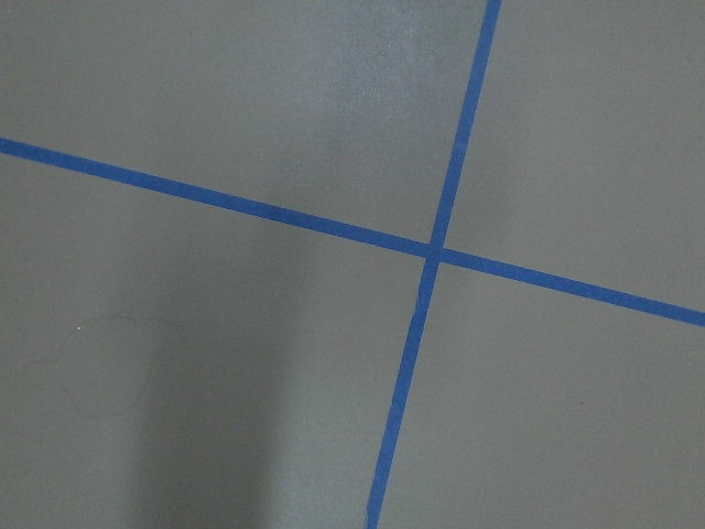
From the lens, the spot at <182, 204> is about 35.0 cm away.
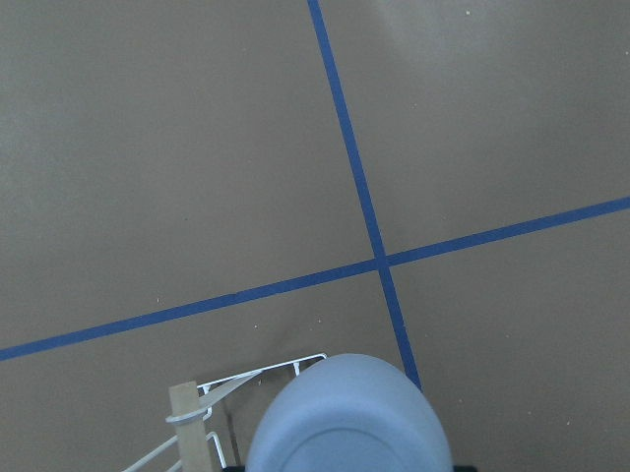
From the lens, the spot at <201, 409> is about 22.7 cm away.
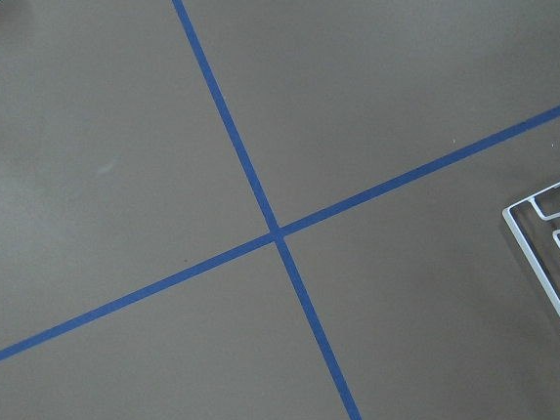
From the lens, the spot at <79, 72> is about 51.8 cm away.
